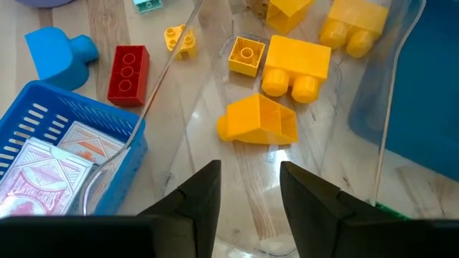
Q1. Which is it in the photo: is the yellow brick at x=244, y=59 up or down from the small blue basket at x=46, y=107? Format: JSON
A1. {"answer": "up"}

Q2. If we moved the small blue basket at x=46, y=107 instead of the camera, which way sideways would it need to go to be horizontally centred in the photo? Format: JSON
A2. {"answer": "right"}

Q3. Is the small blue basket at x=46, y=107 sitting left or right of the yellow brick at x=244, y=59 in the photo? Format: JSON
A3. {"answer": "left"}

